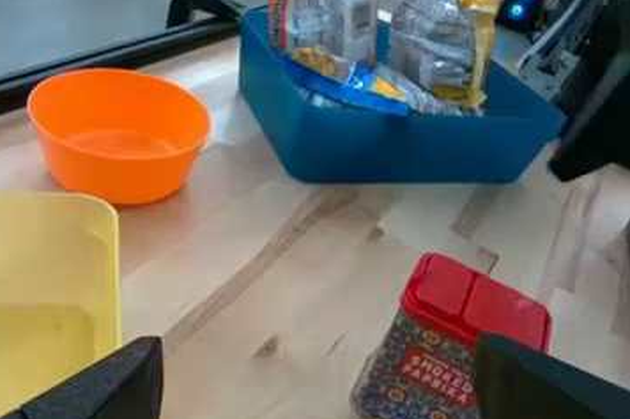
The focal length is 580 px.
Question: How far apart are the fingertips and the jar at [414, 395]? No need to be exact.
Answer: 19 centimeters

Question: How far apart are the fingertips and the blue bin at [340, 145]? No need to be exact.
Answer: 34 centimeters

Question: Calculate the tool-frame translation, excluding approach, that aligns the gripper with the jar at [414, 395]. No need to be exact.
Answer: 6 centimeters right; 10 centimeters down

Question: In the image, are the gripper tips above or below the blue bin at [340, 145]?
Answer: below

